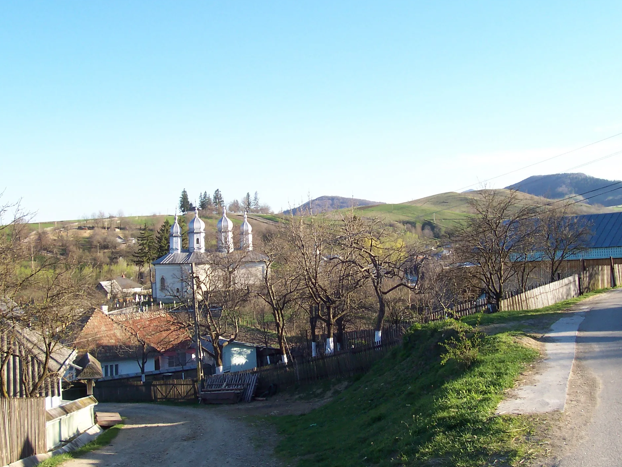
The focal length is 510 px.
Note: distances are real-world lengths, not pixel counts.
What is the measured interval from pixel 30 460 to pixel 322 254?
13.6 m

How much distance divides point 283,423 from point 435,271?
56.1 ft

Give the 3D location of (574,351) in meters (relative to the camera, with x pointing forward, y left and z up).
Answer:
(11.40, -5.90, -2.63)

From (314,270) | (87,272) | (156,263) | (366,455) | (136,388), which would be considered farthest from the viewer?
(156,263)

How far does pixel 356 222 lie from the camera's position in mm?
21797

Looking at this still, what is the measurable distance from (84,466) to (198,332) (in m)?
12.4

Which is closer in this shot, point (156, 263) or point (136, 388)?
point (136, 388)

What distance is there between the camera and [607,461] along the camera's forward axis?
561 centimetres

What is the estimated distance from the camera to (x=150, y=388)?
30.4 m

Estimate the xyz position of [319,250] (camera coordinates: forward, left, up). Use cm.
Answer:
(2242, -39, -74)

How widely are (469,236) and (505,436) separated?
15.9 metres

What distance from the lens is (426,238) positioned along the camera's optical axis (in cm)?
3311

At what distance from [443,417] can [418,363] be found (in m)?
5.46

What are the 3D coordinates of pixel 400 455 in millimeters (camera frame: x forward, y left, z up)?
(7355, -1294, -3207)

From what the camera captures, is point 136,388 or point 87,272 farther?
point 136,388

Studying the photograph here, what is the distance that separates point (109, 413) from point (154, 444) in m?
7.61

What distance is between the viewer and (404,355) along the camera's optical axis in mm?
14800

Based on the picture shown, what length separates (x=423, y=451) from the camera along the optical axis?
702cm

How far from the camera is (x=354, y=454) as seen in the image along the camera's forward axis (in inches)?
364

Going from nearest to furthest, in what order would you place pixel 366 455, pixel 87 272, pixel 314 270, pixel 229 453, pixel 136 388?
pixel 366 455 → pixel 229 453 → pixel 314 270 → pixel 87 272 → pixel 136 388

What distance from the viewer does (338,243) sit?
21277mm

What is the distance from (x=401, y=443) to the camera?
7.82 m

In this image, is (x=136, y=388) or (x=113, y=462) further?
(x=136, y=388)
